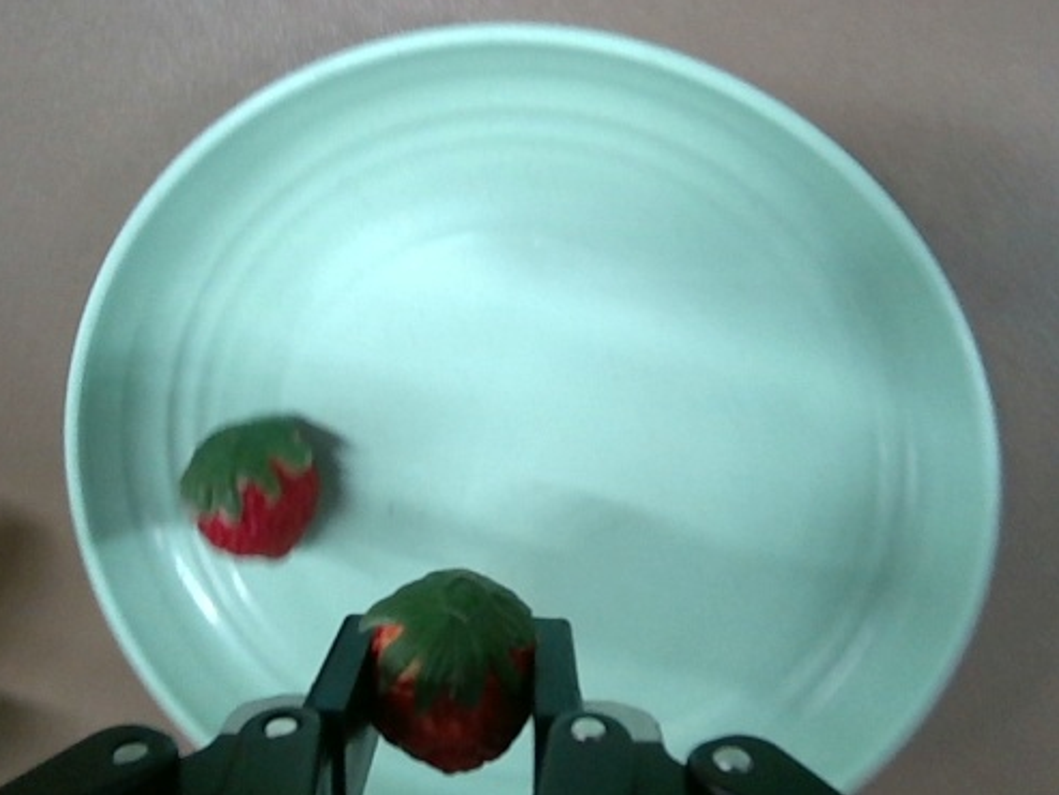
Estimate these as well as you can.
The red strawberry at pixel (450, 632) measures 3 cm across.
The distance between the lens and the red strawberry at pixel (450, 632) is 14 cm.
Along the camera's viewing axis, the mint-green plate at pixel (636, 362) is 19 cm out.
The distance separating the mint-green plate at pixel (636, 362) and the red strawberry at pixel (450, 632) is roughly 8 cm.
